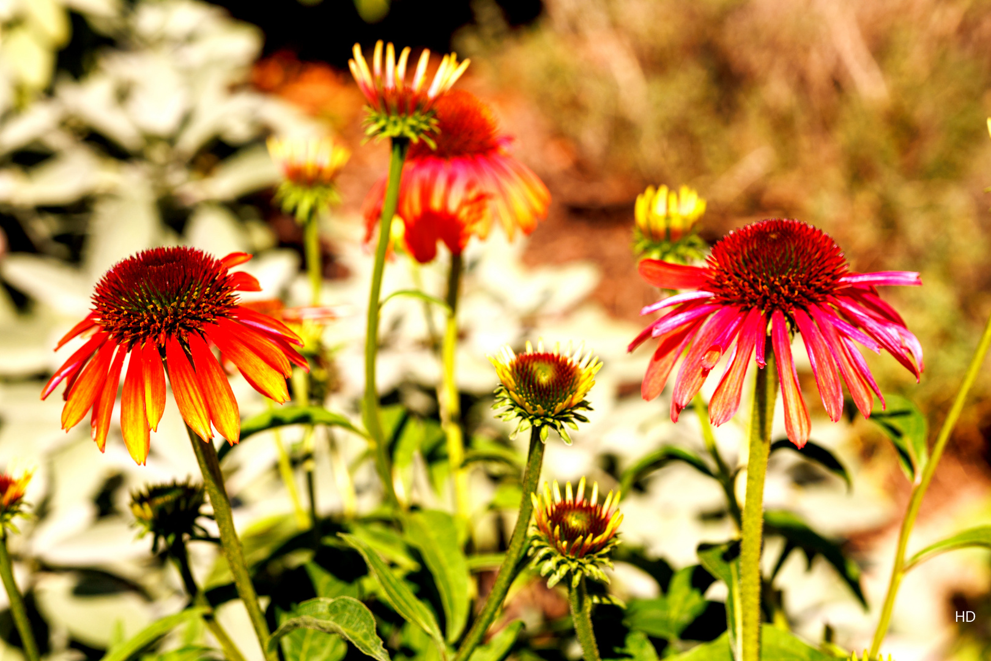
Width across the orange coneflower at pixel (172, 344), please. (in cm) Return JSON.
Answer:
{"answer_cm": 7.4}
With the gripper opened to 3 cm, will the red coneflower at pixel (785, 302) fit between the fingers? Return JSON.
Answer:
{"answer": false}
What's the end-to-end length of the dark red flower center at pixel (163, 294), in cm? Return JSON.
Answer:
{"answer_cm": 4.5}
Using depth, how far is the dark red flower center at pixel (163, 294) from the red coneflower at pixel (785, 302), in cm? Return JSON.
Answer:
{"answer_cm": 19.3}
